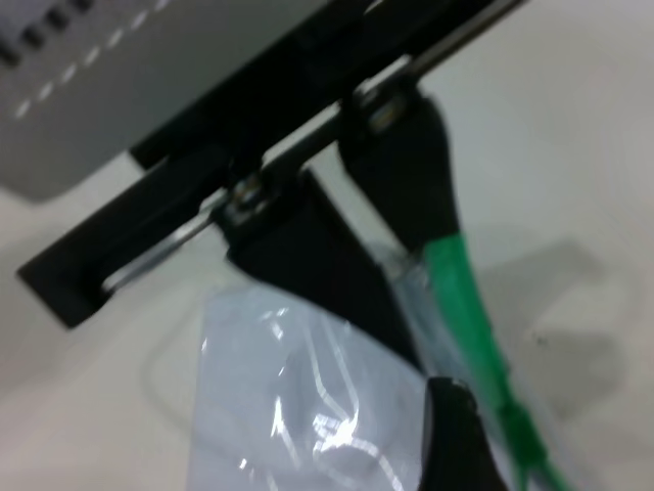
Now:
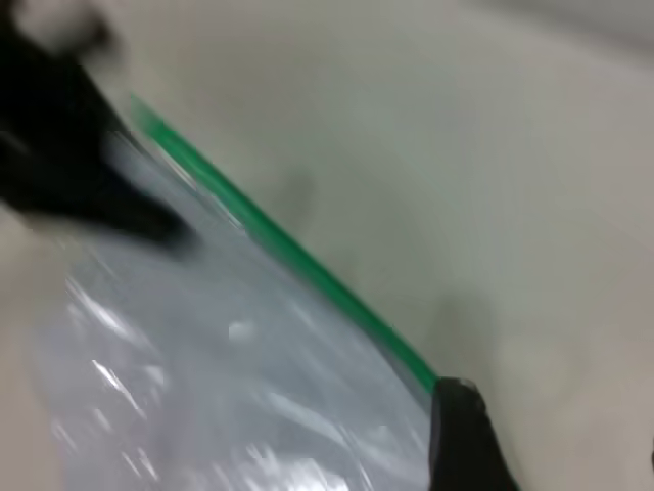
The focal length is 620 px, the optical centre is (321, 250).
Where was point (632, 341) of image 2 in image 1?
out of view
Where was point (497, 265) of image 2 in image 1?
out of view
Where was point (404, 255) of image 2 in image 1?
out of view
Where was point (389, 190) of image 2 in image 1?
out of view
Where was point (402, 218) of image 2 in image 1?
out of view
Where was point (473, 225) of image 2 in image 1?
out of view
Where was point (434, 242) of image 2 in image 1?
out of view
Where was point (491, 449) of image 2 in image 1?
on the gripper
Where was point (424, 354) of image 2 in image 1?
out of view
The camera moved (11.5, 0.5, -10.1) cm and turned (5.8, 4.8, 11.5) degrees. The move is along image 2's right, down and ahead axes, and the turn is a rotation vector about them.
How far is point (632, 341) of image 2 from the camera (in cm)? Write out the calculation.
Match in image 1: out of view, so can't triangulate
Estimated depth: about 28.5 cm
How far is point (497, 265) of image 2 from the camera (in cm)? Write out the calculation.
Match in image 1: out of view, so can't triangulate
Estimated depth: about 32.6 cm
